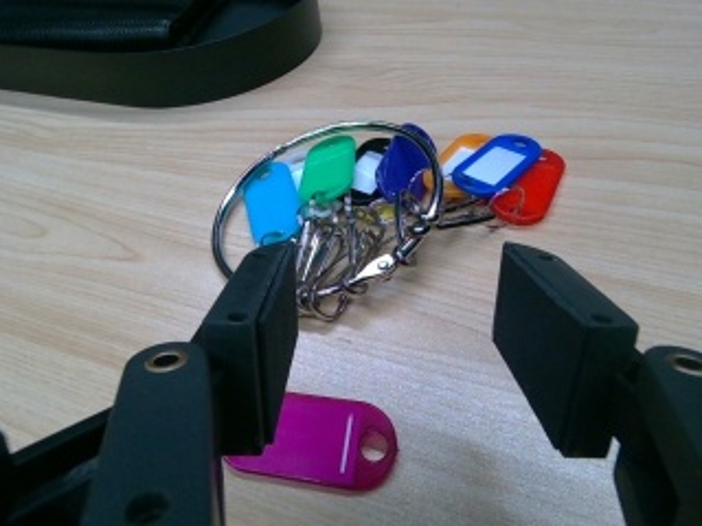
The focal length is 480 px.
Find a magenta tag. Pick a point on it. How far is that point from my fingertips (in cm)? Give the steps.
Where the fingertips would meet: at (396, 290), depth ≈ 11.2 cm
Magenta tag: at (323, 443), depth ≈ 12.1 cm
Forward = object depth − fingertip depth = 12.1 − 11.2 = 0.9 cm
Right of the fingertips ≈ -1.8 cm
Down from the fingertips ≈ 3.9 cm
Straight-line distance = √(forward² + right² + down²) = √(0.9² + (-1.8)² + 3.9²) = 4.4 cm
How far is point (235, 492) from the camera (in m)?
0.120
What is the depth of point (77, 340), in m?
0.156
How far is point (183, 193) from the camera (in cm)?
20.4
